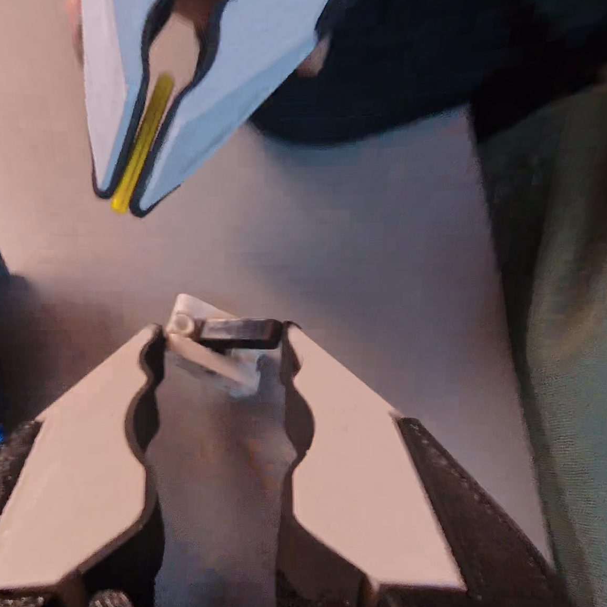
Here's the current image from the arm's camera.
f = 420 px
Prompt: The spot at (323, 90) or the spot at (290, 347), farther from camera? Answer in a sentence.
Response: Checking the spot at (323, 90) against the spot at (290, 347), the farther from the camera turns out to be the spot at (323, 90).

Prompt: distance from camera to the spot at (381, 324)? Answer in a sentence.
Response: The camera sees the spot at (381, 324) at a depth of 0.199 m.

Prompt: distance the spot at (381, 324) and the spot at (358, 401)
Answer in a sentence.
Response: The spot at (381, 324) and the spot at (358, 401) are 0.100 m apart.

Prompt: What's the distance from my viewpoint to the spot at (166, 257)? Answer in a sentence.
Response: The spot at (166, 257) lies at roughly 0.188 m from the camera.

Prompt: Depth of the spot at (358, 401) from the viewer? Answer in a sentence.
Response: Relative to the camera, the spot at (358, 401) sits at a depth of 0.102 m.

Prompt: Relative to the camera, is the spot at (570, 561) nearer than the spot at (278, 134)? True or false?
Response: True

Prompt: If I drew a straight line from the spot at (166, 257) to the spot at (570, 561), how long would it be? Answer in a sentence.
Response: The straight-line distance between the spot at (166, 257) and the spot at (570, 561) is 0.202 m.

